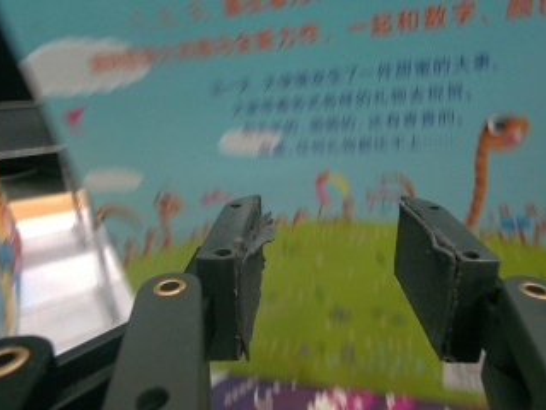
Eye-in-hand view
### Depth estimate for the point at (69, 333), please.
Maybe 264 millimetres.

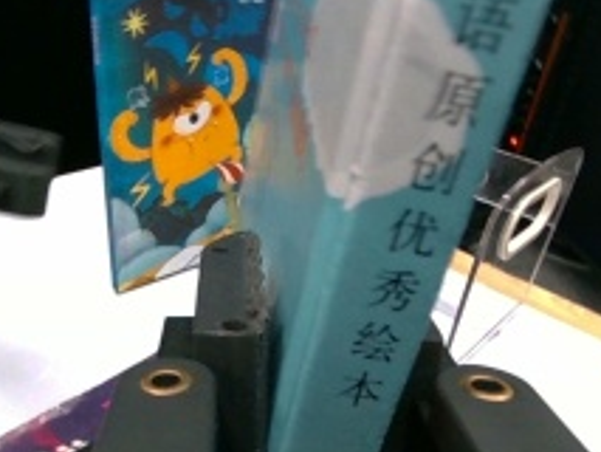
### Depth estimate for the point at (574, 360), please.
Maybe 460 millimetres.

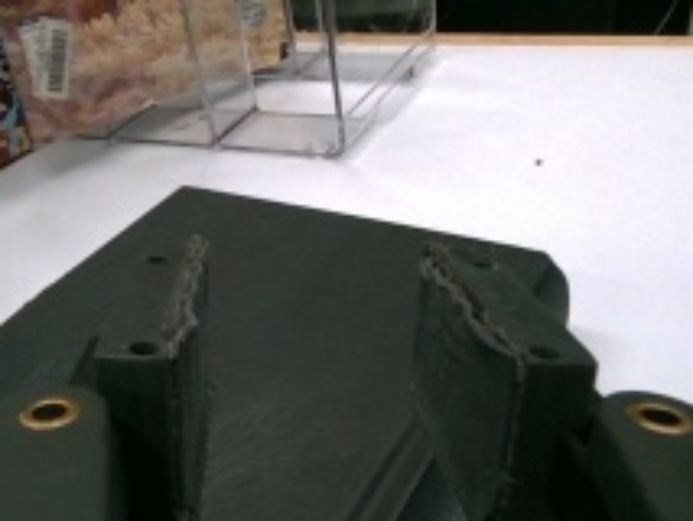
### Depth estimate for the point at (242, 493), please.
Maybe 154 millimetres.

